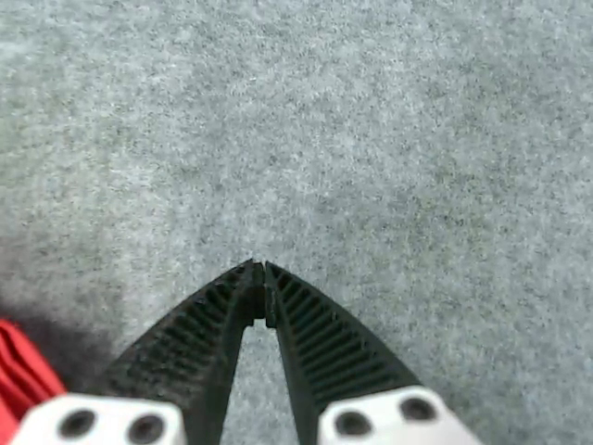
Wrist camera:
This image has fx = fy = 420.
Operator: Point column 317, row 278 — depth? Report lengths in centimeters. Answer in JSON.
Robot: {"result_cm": 16.6}
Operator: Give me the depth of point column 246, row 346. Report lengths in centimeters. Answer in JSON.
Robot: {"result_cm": 15.8}
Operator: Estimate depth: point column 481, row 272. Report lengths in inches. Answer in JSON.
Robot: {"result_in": 6.7}
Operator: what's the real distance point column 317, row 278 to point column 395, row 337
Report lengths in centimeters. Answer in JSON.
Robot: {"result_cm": 3.8}
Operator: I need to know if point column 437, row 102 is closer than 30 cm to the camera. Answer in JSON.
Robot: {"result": true}
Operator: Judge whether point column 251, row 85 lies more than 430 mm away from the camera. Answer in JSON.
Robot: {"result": false}
